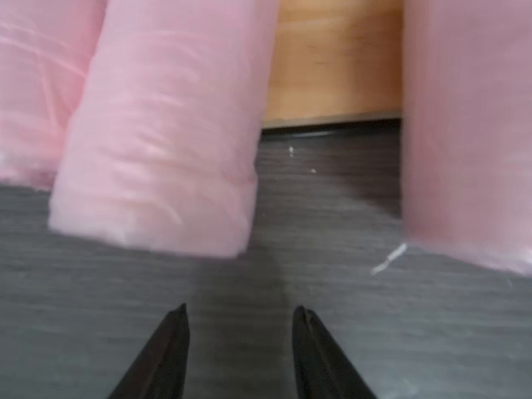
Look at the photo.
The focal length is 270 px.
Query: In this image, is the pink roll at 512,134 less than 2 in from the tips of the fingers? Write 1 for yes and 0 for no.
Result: 0
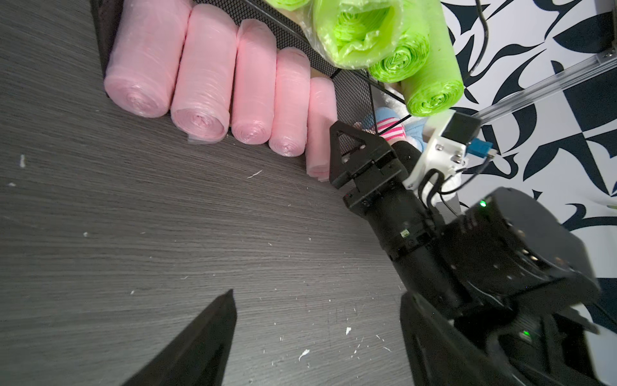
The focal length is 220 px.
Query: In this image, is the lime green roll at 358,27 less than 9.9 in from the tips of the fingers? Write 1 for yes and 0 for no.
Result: 1
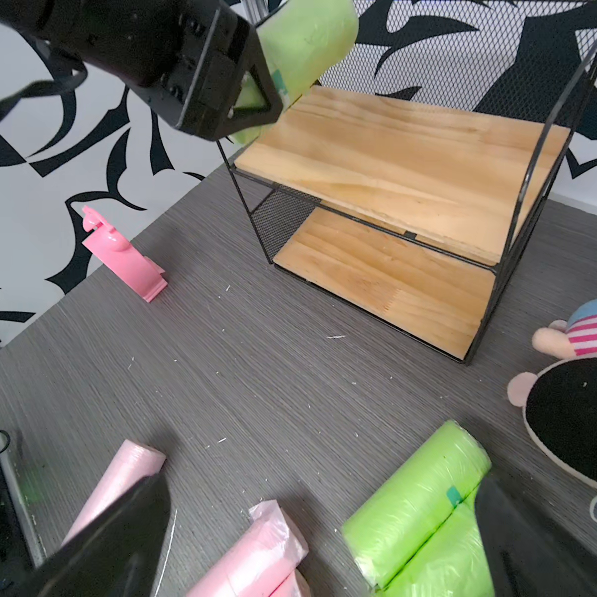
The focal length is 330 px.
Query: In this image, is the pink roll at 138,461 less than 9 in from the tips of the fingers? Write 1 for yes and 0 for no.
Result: 0
